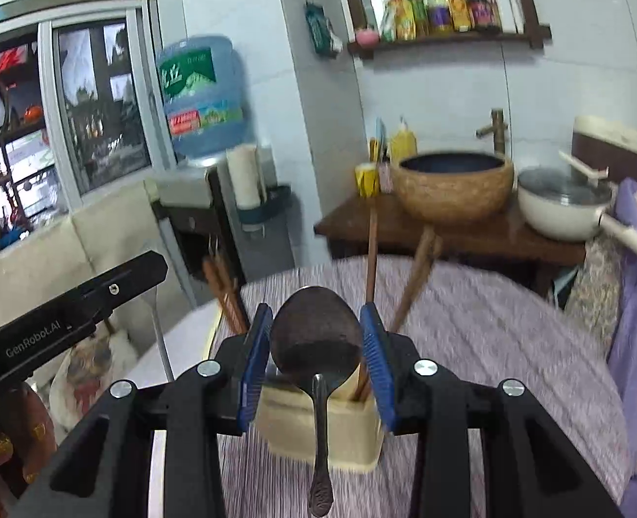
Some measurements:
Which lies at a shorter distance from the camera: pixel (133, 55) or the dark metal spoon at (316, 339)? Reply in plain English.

From the camera's viewpoint, the closer of pixel (133, 55) and the dark metal spoon at (316, 339) is the dark metal spoon at (316, 339).

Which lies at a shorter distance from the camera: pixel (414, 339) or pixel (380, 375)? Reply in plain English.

From the camera's viewpoint, the closer of pixel (414, 339) and pixel (380, 375) is pixel (380, 375).

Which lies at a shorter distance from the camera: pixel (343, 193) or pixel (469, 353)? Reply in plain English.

From the camera's viewpoint, the closer of pixel (343, 193) and pixel (469, 353) is pixel (469, 353).

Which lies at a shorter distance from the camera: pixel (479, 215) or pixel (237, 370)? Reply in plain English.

From the camera's viewpoint, the closer of pixel (479, 215) and pixel (237, 370) is pixel (237, 370).

